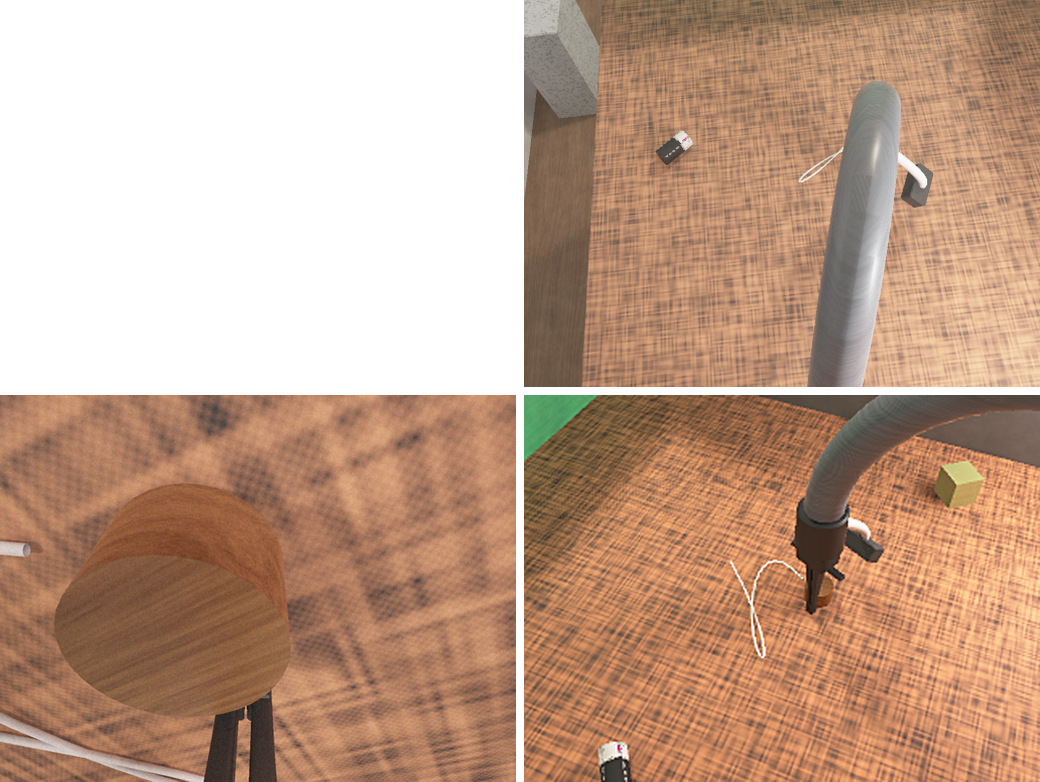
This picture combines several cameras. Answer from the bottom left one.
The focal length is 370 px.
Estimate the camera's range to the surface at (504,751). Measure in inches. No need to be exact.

6 inches

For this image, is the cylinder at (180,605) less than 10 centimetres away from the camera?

Yes

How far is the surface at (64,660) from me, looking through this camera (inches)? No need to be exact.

4 inches

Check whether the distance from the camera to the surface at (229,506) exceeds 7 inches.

No

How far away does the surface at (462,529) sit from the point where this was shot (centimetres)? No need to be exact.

8 centimetres

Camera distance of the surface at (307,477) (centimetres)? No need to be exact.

7 centimetres

